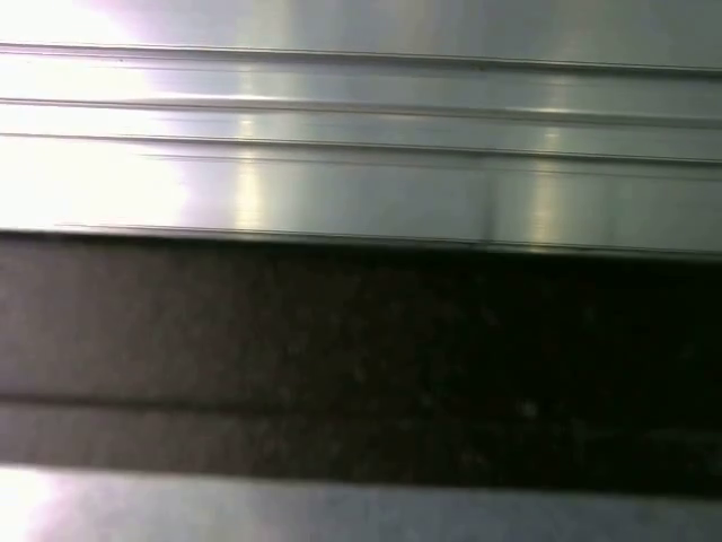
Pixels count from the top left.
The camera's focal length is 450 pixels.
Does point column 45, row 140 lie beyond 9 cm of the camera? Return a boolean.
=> true
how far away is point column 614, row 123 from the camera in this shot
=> around 19.5 cm
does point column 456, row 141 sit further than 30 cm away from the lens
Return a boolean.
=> false
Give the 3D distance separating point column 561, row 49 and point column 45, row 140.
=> around 23.3 cm
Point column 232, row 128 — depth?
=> around 19.8 cm
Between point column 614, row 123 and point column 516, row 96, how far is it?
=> around 4.5 cm
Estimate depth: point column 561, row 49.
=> around 19.3 cm
